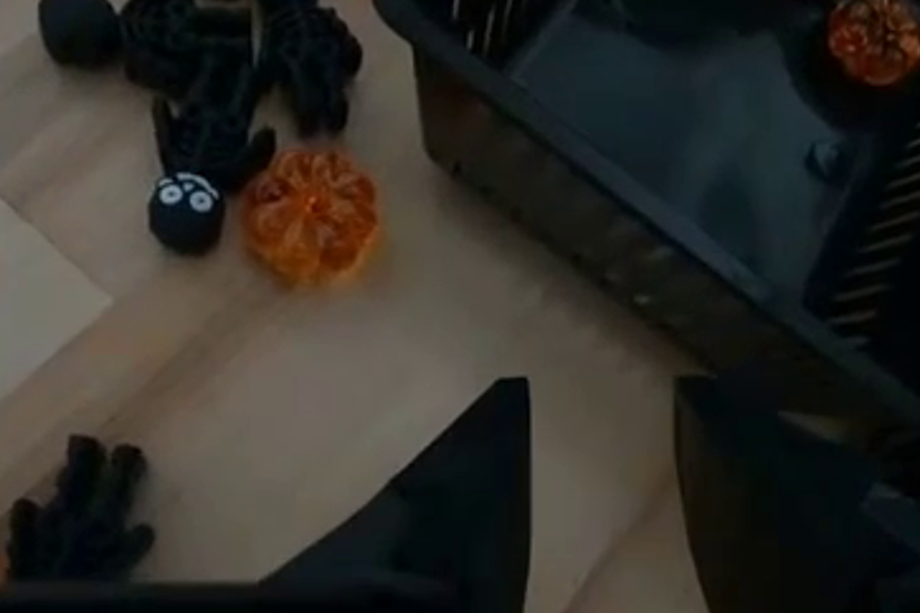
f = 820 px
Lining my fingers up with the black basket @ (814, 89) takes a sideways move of 0.06 m to the right.
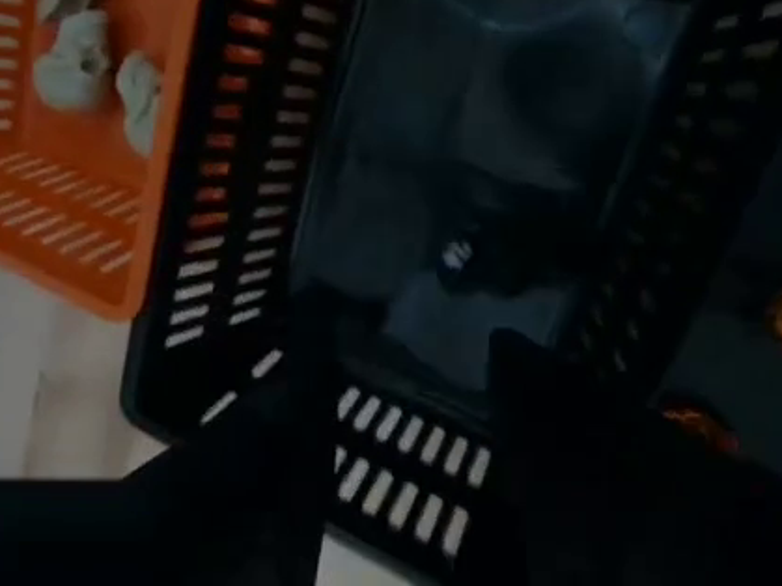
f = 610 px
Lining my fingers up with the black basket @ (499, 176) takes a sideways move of 0.03 m to the right.
